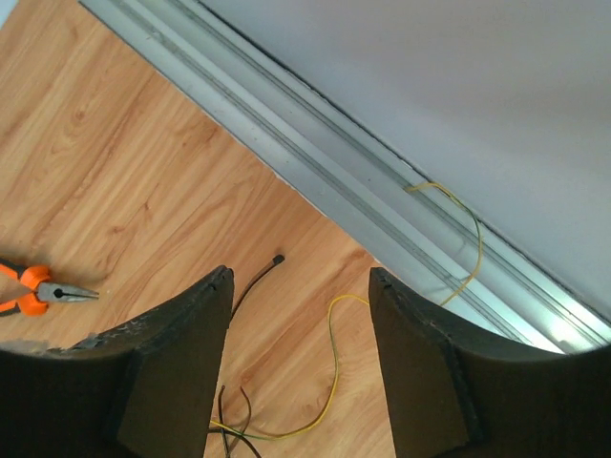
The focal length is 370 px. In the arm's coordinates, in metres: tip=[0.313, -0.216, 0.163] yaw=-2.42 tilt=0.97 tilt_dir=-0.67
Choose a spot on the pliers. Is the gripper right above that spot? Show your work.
Pliers: at (34, 277)
Where the gripper would land: (343, 266)
Gap right in the picture ≈ -0.288 m
Gap up in the picture ≈ -0.013 m
Picture right, in the arm's axes = (cos(yaw), sin(yaw)) = (cos(-2.42), sin(-2.42)) = (-0.751, -0.661)
Picture up, in the arm's axes = (-sin(yaw), cos(yaw)) = (0.661, -0.751)
Move = gap right × picture right + gap up × picture up = -0.288 × (-0.751, -0.661) + (-0.013) × (0.661, -0.751) = (0.208, 0.200) m
Target = tip + move = (0.313, -0.216) + (0.208, 0.200) = (0.521, -0.016) m
Distance to move = √(0.208² + 0.200²) = 0.289 m
Lined up (within 0.02 m)? 0.289 ≥ 0.02, so no
